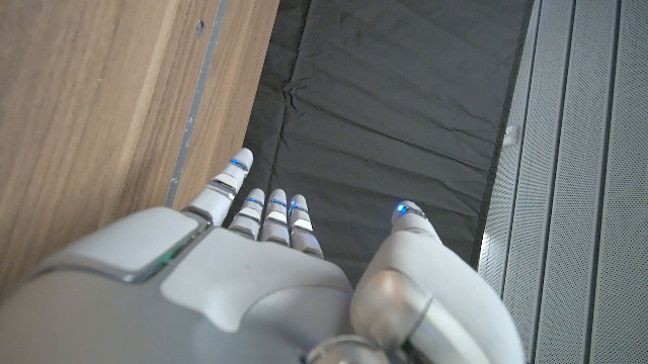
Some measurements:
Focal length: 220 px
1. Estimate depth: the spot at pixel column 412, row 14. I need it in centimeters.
73.0cm or so.
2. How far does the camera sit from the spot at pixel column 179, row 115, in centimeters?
The depth is 22.3cm.
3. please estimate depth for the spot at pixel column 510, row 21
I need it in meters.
0.814m, roughly.
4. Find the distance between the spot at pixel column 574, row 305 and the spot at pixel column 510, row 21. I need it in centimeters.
Straight line: 125.1cm.
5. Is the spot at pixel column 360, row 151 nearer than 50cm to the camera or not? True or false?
false
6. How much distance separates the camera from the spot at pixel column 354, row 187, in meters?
Around 0.685m.
